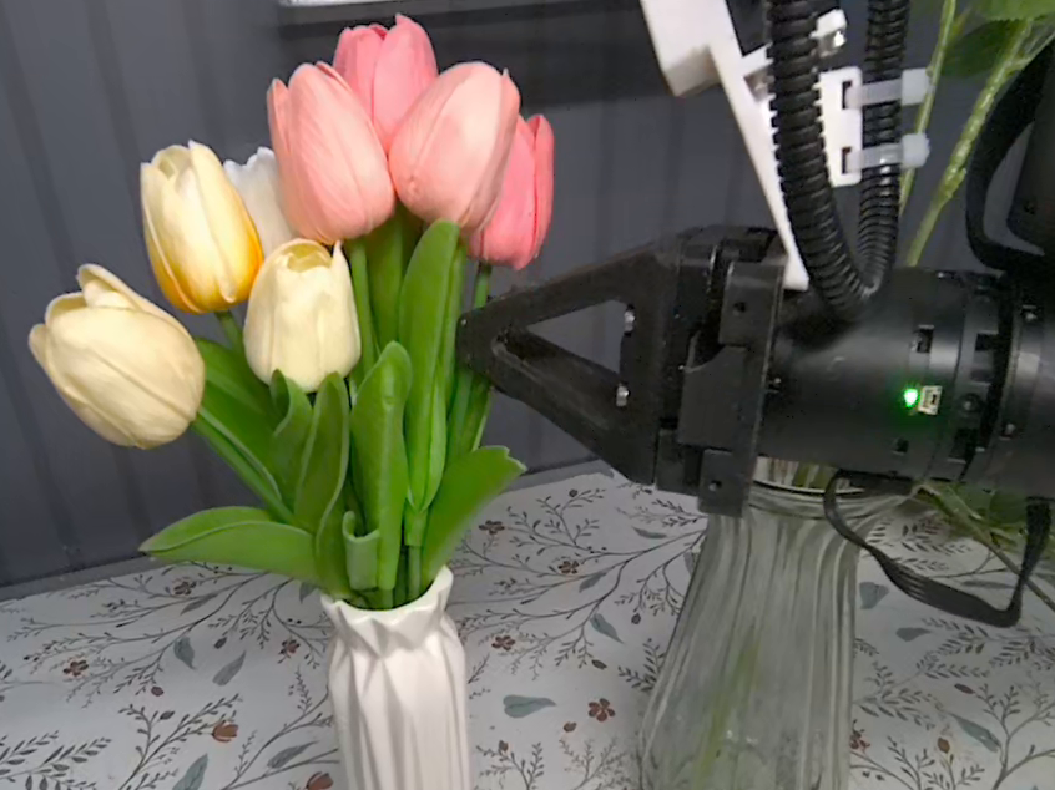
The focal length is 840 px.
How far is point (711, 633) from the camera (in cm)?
36.6
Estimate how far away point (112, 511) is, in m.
0.647
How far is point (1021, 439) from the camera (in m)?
0.216
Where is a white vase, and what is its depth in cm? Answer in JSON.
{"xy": [400, 743], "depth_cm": 33.3}
